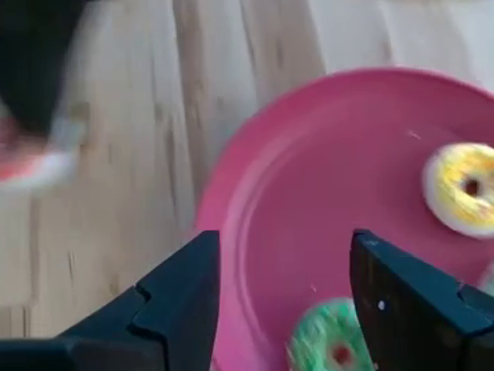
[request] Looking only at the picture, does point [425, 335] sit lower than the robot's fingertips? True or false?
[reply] true
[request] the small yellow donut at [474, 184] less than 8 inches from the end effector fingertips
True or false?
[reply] true
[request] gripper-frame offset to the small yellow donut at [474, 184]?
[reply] right: 4.0 inches / down: 1.0 inches / forward: 4.1 inches
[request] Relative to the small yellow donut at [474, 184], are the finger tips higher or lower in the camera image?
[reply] lower
